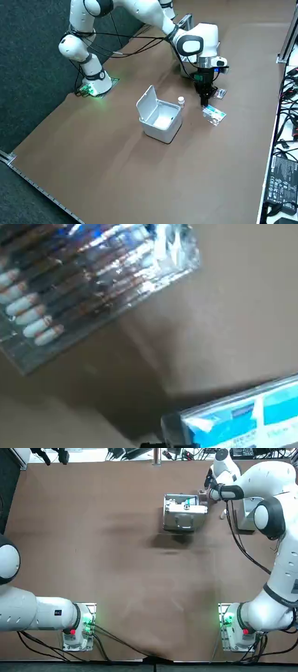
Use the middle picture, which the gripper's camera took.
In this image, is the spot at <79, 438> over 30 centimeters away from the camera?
No
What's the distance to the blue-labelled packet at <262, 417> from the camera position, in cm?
About 18.4 centimeters
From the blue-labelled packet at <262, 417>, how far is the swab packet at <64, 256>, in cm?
About 14.9 centimeters
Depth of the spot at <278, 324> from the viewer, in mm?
About 168 millimeters
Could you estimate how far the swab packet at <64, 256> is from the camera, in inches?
About 5.7 inches
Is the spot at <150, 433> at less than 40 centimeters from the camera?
Yes
